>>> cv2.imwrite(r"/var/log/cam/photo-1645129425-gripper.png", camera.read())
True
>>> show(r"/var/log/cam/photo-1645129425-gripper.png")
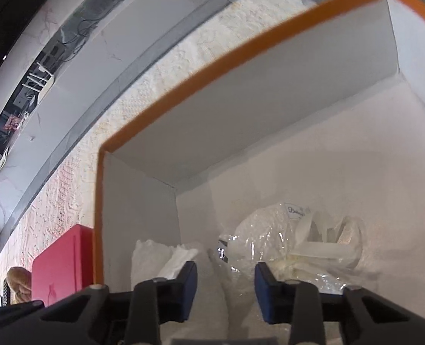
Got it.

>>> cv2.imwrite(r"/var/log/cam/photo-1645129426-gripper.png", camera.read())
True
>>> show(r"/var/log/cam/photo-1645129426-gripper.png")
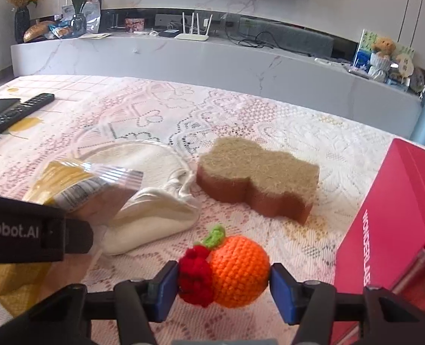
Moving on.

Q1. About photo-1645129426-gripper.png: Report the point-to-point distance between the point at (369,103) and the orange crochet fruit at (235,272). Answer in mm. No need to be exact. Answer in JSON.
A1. {"answer_mm": 1683}

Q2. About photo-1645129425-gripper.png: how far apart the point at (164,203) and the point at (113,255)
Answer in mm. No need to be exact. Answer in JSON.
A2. {"answer_mm": 100}

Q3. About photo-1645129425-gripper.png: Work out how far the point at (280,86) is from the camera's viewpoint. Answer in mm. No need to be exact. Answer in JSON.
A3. {"answer_mm": 224}

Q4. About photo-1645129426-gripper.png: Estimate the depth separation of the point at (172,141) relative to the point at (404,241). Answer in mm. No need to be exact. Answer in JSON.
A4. {"answer_mm": 243}

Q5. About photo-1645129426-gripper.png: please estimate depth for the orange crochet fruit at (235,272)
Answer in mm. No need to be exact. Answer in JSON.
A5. {"answer_mm": 114}

